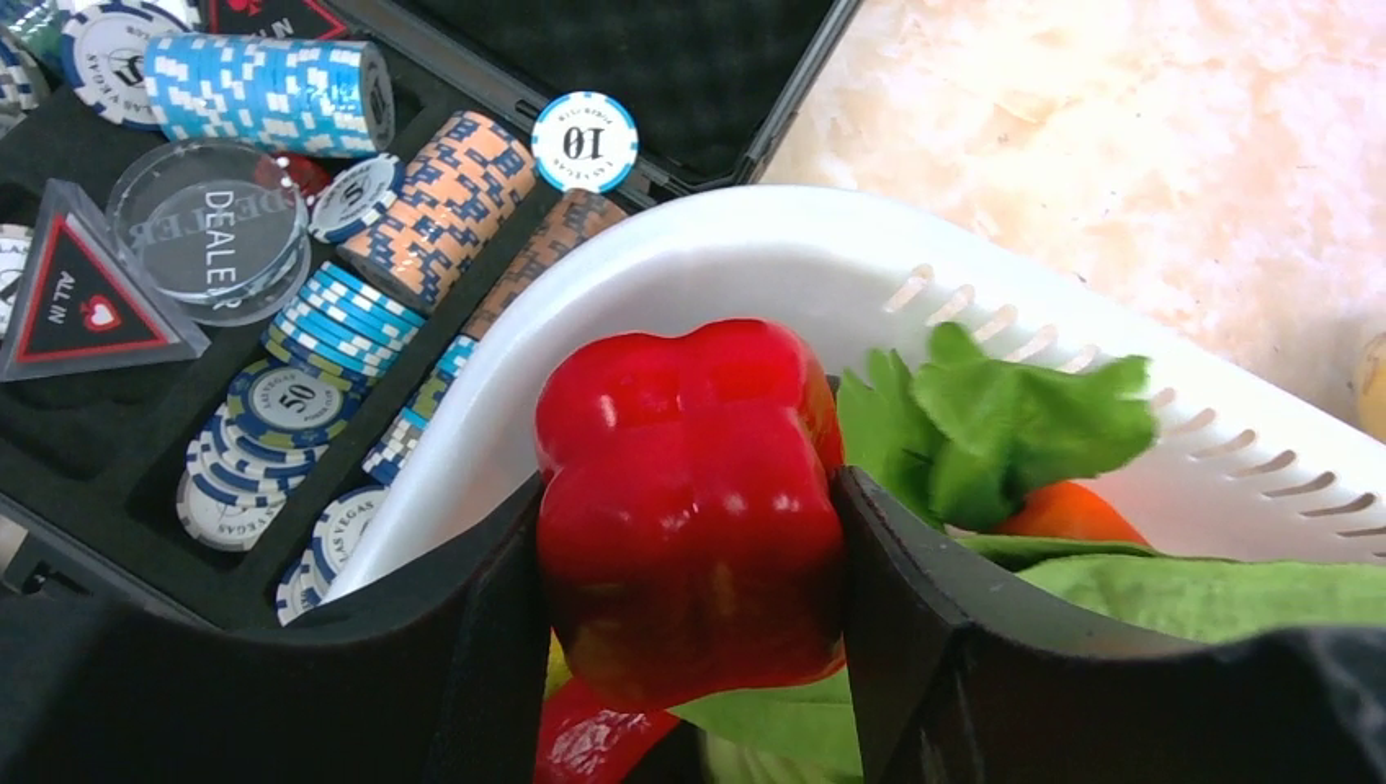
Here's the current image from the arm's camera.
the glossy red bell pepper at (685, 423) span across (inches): 1.7
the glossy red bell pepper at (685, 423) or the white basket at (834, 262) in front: glossy red bell pepper
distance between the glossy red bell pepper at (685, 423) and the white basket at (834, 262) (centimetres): 8.3
